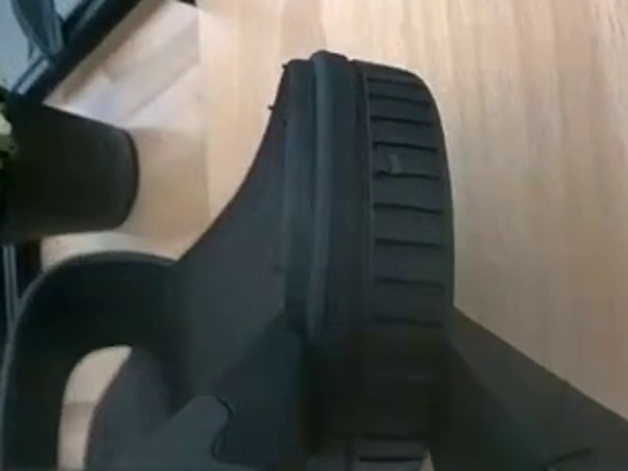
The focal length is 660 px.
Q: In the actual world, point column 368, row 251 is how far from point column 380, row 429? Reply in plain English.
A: Around 2.5 cm, point to point.
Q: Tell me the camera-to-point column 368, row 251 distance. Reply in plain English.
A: 9.3 cm or so.
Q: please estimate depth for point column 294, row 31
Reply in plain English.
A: That's 23.5 cm.
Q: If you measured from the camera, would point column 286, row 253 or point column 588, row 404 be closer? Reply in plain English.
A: Point column 588, row 404 is nearer.
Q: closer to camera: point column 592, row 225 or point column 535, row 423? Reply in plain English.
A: Point column 535, row 423 is nearer the lens.
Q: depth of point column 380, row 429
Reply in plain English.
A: Around 9.2 cm.
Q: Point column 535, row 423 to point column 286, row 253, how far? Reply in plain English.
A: Roughly 4.4 cm in a straight line.
